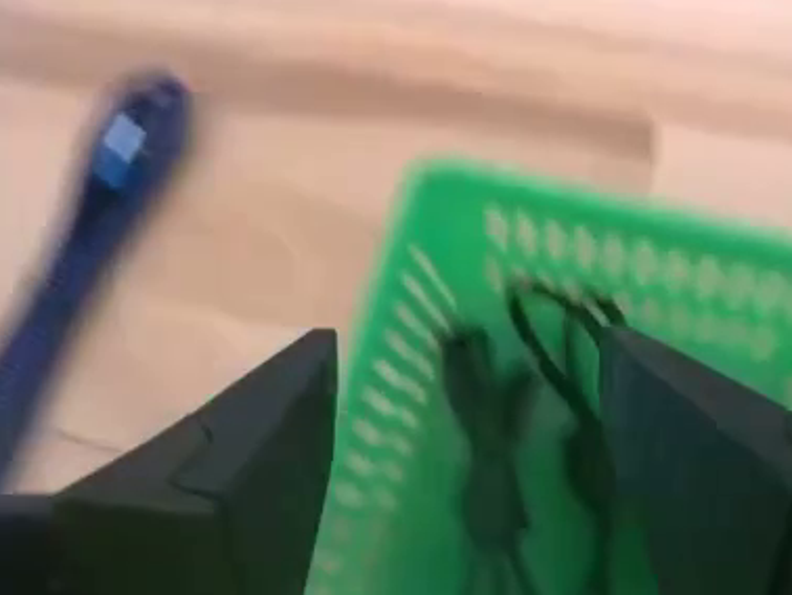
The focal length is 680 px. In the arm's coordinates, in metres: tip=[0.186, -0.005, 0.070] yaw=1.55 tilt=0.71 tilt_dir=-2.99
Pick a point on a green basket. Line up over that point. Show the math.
Green basket: pixel (753, 306)
Where the gripper would land: (491, 406)
Error right in the picture ≈ 0.064 m
Error up in the picture ≈ 0.019 m
Picture right, in the arm's axes = (cos(yaw), sin(yaw)) = (cos(1.55), sin(1.55)) = (0.021, 1.000)
Picture up, in the arm's axes = (-sin(yaw), cos(yaw)) = (-1.000, 0.021)
Move = error right × picture right + error up × picture up = 0.064 × (0.021, 1.000) + 0.019 × (-1.000, 0.021) = (-0.018, 0.064) m
Target = tip + move = (0.186, -0.005) + (-0.018, 0.064) = (0.168, 0.059) m
Length of the move = √((-0.018)² + 0.064²) = 0.066 m
Already lined up (within 0.02 m)? 0.066 ≥ 0.02, so no
